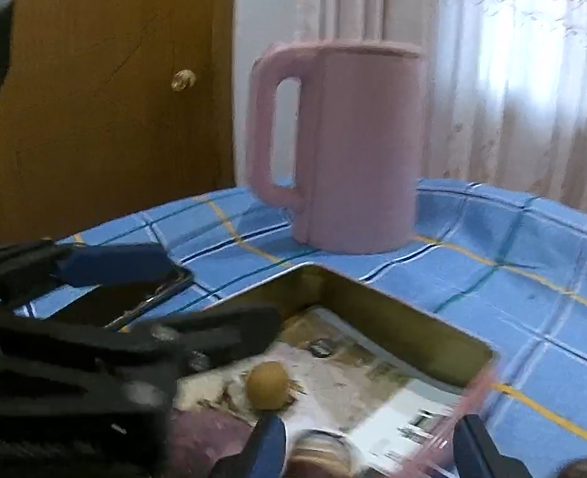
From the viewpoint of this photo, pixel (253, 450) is 8.9 centimeters away.
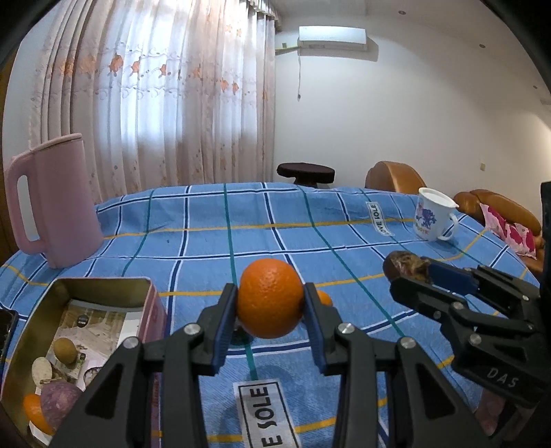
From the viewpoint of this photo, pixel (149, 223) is 35.0 centimeters away.
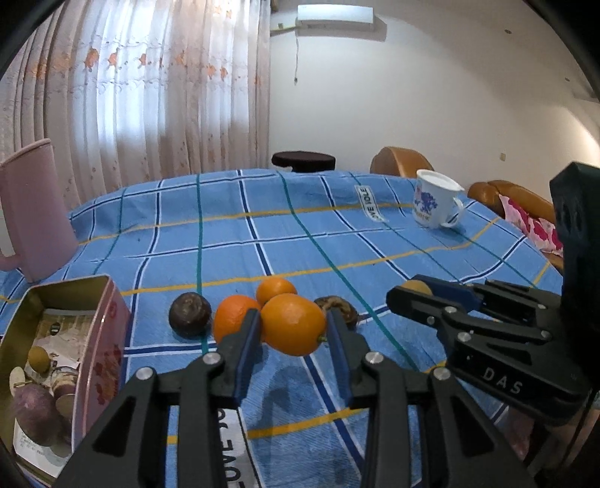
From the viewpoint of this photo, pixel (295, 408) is 13.0 centimeters away.
